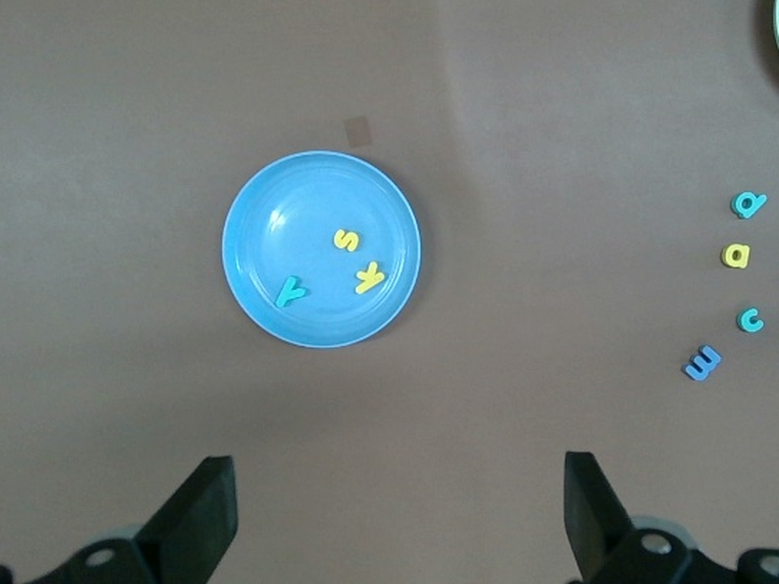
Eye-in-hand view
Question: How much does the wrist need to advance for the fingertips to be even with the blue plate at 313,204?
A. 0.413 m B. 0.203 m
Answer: A.

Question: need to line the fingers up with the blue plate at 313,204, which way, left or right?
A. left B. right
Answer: A.

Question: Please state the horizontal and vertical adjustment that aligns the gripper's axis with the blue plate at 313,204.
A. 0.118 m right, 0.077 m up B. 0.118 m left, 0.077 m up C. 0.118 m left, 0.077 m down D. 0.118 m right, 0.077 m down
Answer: B.

